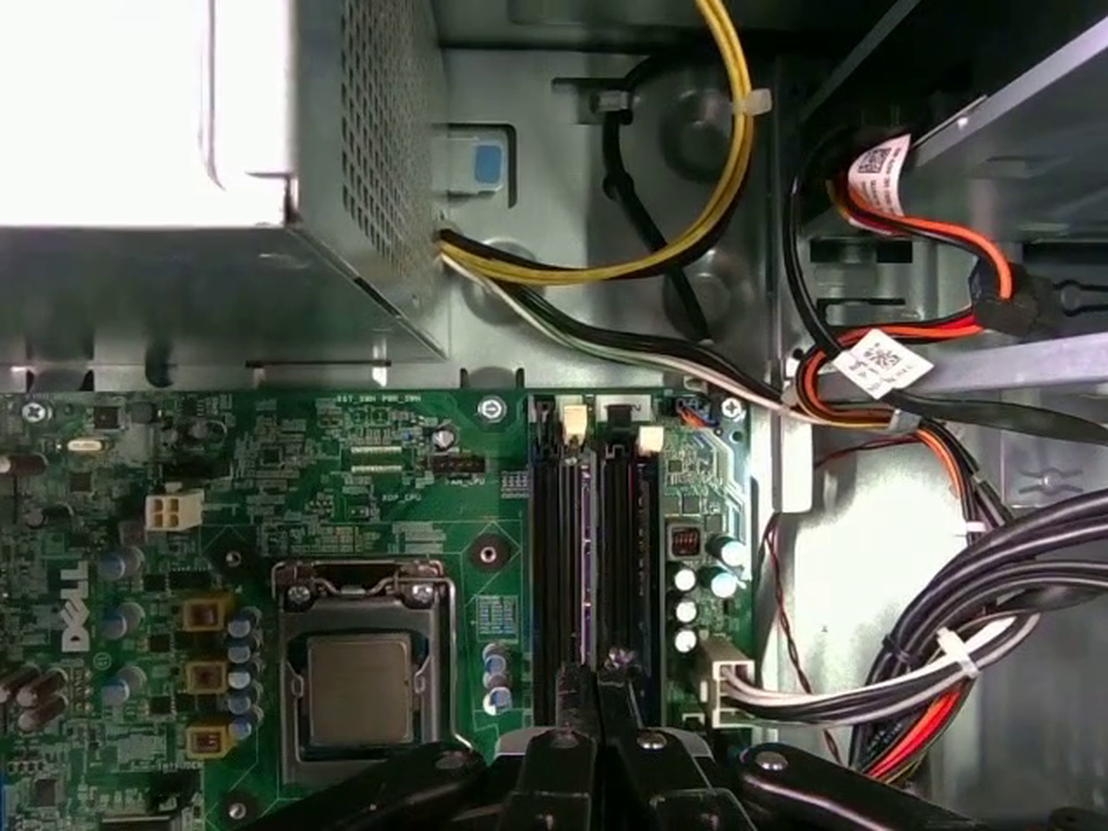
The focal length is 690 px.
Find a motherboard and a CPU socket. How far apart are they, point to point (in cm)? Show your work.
Motherboard: pixel (267, 592), depth ≈ 20.3 cm
CPU socket: pixel (367, 632), depth ≈ 20.0 cm
Gap across the image ≈ 3.3 cm
Depth gap = 20.3 - 20.0 = 0.3 cm
Distance = sqrt(gap across the image^2 + depth gap^2) = sqrt(3.3^2 + 0.3^2) = 3.3 cm
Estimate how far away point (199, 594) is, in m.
0.198
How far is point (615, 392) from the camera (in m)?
0.210
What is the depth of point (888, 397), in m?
0.148
